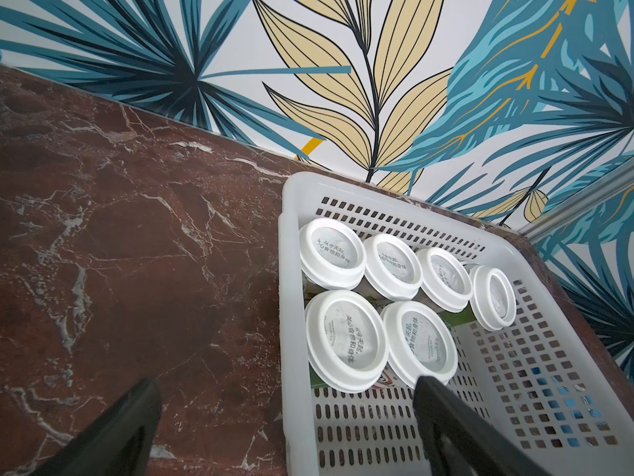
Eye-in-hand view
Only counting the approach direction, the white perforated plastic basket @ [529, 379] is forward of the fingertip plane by 143 millimetres.
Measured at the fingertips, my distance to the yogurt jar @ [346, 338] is 127 millimetres.
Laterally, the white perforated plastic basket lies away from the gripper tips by 282 millimetres to the right.
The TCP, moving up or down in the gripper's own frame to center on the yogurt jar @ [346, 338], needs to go 74 millimetres down.
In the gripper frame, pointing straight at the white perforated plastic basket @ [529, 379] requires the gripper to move down.
